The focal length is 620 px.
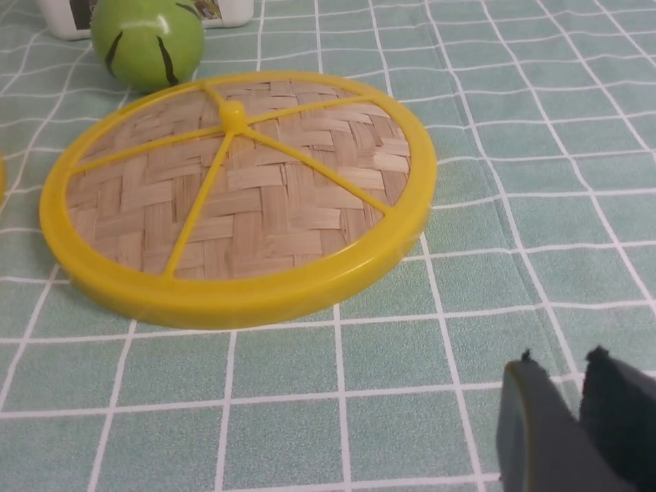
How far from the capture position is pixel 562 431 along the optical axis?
0.086 meters

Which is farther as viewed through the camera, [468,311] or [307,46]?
[307,46]

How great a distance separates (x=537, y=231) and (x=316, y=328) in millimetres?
130

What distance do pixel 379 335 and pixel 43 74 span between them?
37.2 centimetres

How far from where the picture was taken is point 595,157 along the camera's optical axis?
1.220 ft

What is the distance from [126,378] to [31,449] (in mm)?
45

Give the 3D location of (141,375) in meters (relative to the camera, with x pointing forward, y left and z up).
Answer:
(0.272, 0.082, -0.057)

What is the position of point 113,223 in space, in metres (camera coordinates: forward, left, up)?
(0.316, 0.110, 0.011)

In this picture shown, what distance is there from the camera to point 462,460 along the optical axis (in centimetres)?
23.5

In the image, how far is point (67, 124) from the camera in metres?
0.435

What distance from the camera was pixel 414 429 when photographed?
246 mm

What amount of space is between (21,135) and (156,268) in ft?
0.671

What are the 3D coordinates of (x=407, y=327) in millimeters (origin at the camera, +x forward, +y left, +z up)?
(285, -37, -38)

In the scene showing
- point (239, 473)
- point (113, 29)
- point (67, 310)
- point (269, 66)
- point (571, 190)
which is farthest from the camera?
point (269, 66)

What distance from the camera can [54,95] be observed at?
468 millimetres

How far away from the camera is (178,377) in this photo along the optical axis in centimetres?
27.0

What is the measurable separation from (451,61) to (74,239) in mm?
303

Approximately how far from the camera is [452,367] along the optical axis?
267mm

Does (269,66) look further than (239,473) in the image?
Yes

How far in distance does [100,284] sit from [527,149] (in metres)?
0.258

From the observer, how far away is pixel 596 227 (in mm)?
328

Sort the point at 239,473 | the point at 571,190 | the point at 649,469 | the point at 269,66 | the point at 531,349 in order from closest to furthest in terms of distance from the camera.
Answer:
the point at 649,469
the point at 239,473
the point at 531,349
the point at 571,190
the point at 269,66

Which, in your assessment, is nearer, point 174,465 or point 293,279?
point 174,465
